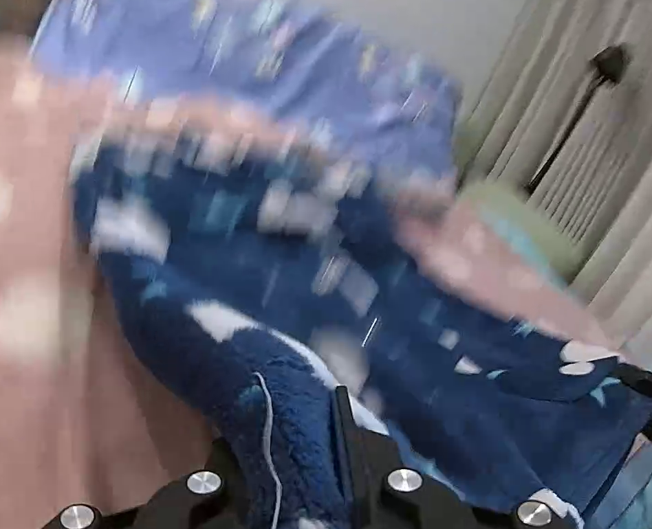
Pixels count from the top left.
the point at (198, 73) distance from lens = 110.9 cm
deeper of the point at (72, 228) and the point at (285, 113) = the point at (285, 113)
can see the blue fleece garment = yes
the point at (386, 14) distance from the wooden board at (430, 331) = not in view
